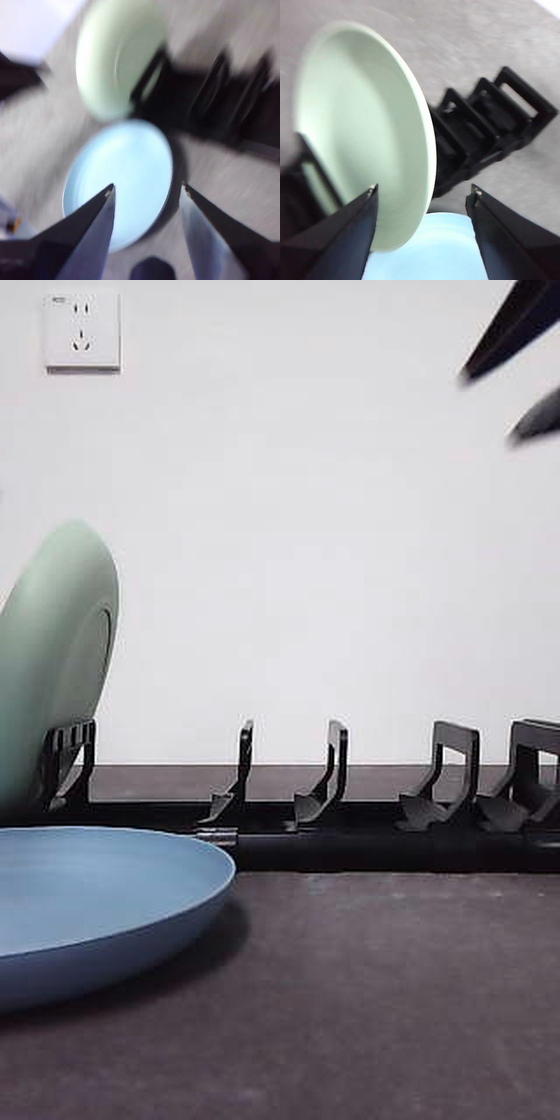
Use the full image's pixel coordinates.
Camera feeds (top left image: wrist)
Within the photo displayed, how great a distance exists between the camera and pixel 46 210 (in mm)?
487

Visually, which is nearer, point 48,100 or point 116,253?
point 116,253

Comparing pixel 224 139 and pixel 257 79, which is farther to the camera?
pixel 224 139

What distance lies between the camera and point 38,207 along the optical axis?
19.77 inches

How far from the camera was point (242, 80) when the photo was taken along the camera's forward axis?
0.374 meters

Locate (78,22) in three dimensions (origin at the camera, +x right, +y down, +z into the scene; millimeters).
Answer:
(-178, -343, 779)

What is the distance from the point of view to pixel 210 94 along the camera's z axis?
1.195 ft

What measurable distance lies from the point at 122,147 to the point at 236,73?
22.0 centimetres

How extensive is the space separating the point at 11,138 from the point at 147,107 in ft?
1.353

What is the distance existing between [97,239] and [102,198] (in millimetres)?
17

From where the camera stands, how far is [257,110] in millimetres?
336

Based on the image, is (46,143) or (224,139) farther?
(46,143)

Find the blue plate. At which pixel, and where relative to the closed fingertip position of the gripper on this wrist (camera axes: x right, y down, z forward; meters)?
(121, 170), offset (-0.035, 0.024, 0.300)

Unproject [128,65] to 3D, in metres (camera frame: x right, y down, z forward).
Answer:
(-0.016, -0.103, 0.363)

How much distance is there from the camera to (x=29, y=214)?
0.508m

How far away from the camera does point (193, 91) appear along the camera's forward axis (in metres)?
0.420

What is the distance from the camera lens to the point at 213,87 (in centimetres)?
36.2

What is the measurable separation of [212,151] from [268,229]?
0.391 feet
